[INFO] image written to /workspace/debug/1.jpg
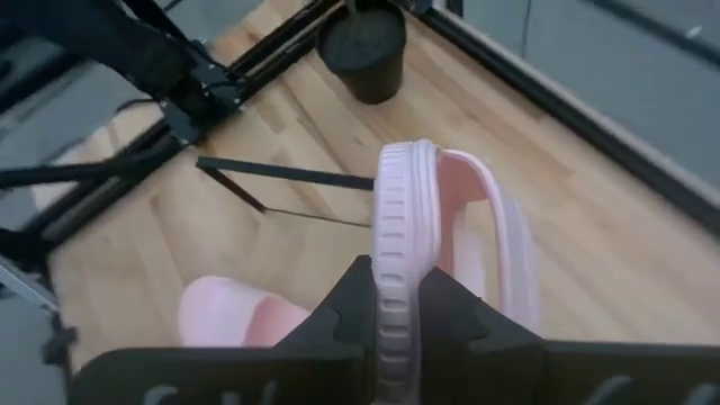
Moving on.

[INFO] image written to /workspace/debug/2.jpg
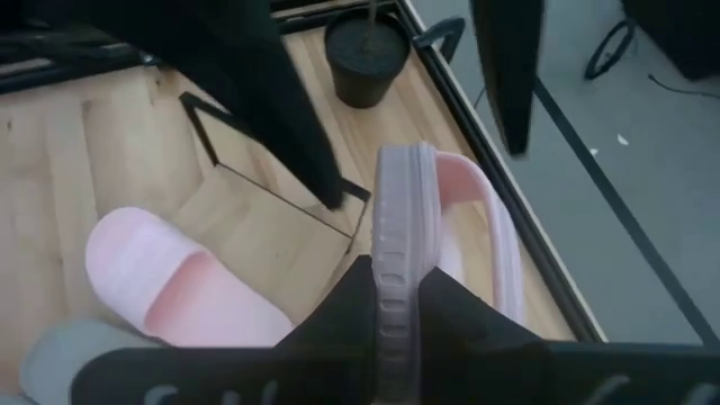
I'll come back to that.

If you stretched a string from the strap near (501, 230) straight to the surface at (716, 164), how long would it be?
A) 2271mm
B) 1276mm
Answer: A) 2271mm
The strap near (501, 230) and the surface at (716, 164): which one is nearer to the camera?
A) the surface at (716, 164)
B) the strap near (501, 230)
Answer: B) the strap near (501, 230)
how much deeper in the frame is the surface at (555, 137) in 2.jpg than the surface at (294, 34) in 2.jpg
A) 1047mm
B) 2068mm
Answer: A) 1047mm
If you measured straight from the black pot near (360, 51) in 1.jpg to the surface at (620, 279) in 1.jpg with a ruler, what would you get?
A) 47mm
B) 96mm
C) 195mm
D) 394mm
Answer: D) 394mm
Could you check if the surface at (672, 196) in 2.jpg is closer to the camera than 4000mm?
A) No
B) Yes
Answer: B) Yes
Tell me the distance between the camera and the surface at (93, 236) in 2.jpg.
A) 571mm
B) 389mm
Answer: B) 389mm
